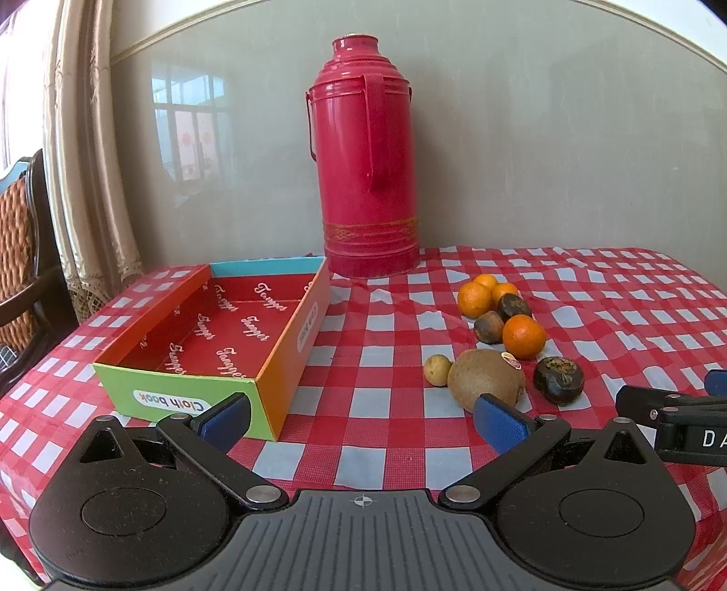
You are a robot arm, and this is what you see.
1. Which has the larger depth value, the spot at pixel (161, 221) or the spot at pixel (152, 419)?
The spot at pixel (161, 221)
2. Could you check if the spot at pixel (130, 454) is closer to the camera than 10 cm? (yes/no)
Yes
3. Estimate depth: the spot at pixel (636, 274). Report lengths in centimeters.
42.4 cm
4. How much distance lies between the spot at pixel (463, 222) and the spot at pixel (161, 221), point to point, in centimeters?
62.2 cm
